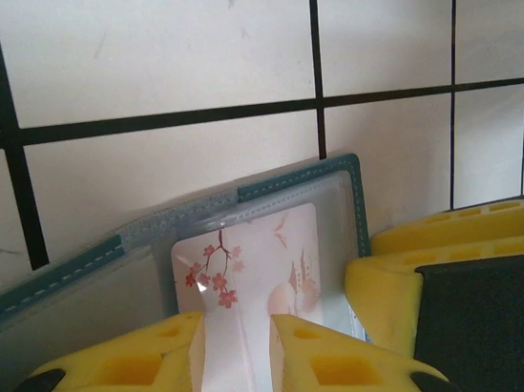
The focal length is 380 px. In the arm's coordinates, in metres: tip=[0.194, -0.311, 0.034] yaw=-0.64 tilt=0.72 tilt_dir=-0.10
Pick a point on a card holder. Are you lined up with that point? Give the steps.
Card holder: at (301, 180)
Spot straight below the gripper: (195, 305)
Gap right in the picture ≈ 0.046 m
Gap up in the picture ≈ 0.034 m
Picture right, in the arm's axes = (cos(yaw), sin(yaw)) = (cos(-0.64), sin(-0.64)) = (0.802, -0.597)
Picture up, in the arm's axes = (-sin(yaw), cos(yaw)) = (0.597, 0.802)
Move = gap right * picture right + gap up * picture up = 0.046 * (0.802, -0.597) + 0.034 * (0.597, 0.802) = (0.057, 0.000) m
New position = tip + move = (0.194, -0.311) + (0.057, 0.000) = (0.251, -0.311) m
Length of the move = sqrt(0.057^2 + 0.000^2) = 0.057 m
Lined up (within 0.02 m)? 0.057 >= 0.02, so no
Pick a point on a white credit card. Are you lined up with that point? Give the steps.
White credit card: at (248, 268)
Spot straight below the gripper: (195, 305)
Gap right in the picture ≈ 0.018 m
Gap up in the picture ≈ 0.009 m
Picture right, in the arm's axes = (cos(yaw), sin(yaw)) = (cos(-0.64), sin(-0.64)) = (0.802, -0.597)
Picture up, in the arm's axes = (-sin(yaw), cos(yaw)) = (0.597, 0.802)
Move = gap right * picture right + gap up * picture up = 0.018 * (0.802, -0.597) + 0.009 * (0.597, 0.802) = (0.020, -0.004) m
New position = tip + move = (0.194, -0.311) + (0.020, -0.004) = (0.214, -0.315) m
Length of the move = sqrt(0.020^2 + (-0.004)^2) = 0.02040 m
Lined up (within 0.02 m)? 0.02040 >= 0.02, so no
